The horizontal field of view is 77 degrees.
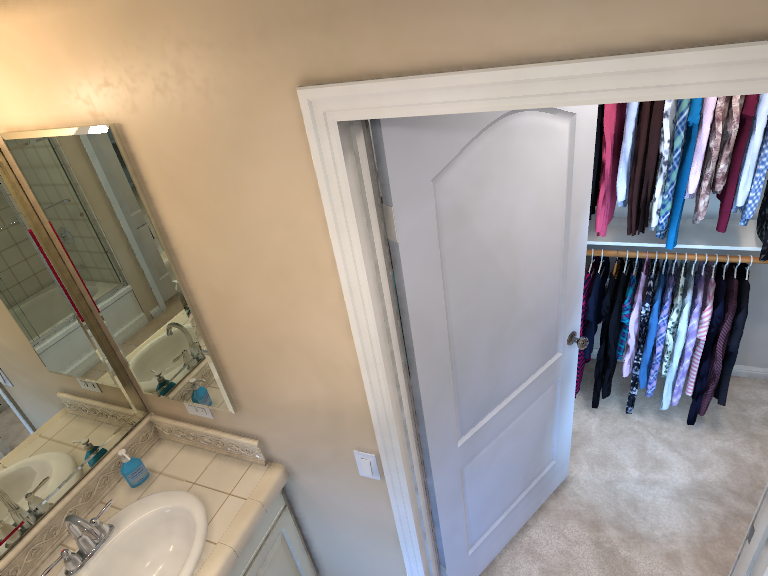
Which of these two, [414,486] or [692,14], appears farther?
[414,486]

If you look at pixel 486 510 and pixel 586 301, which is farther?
pixel 586 301

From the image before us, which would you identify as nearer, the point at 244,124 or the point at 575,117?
the point at 244,124

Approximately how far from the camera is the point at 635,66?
0.67 m

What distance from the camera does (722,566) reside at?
1994mm

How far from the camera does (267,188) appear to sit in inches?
41.14

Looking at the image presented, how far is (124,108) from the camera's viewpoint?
107.3cm

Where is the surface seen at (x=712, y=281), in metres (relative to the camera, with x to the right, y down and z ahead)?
(1.523, -0.030, 2.224)

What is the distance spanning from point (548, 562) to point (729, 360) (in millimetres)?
1294

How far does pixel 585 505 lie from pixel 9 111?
104.82 inches

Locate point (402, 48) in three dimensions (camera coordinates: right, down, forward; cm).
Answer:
(3.0, -39.2, 78.6)

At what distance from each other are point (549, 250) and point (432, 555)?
3.867ft

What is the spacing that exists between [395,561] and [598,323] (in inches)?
69.99

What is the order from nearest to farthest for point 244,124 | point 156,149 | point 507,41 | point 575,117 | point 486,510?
point 507,41 → point 244,124 → point 156,149 → point 575,117 → point 486,510

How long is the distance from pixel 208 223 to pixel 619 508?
88.16 inches

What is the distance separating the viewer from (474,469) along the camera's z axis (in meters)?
1.75

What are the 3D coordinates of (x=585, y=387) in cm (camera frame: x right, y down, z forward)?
(123.4, 60.9, 293.8)

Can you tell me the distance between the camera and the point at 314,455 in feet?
5.13

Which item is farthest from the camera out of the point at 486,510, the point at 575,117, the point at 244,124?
the point at 486,510

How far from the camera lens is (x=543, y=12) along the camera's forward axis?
68.8 centimetres

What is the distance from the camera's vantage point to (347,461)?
1509 mm

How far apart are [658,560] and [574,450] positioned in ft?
2.03

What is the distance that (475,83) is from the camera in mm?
755
